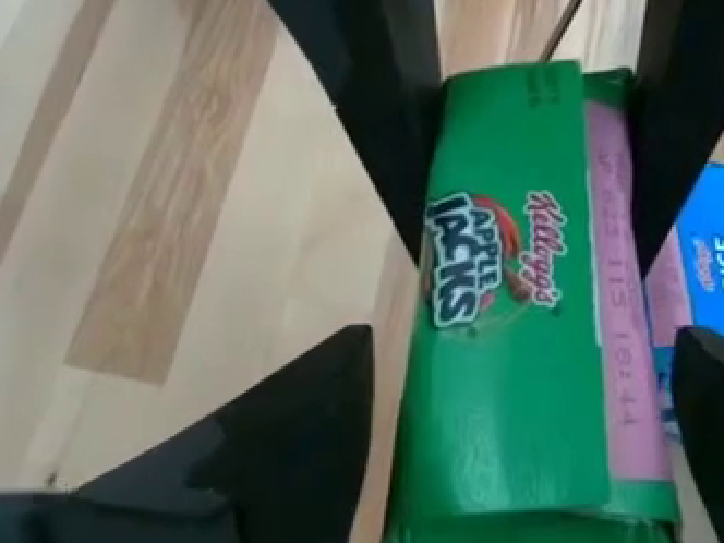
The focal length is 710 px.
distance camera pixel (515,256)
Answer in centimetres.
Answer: 9.1cm.
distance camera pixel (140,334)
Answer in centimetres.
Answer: 35.2cm.
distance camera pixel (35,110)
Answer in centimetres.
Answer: 38.3cm.
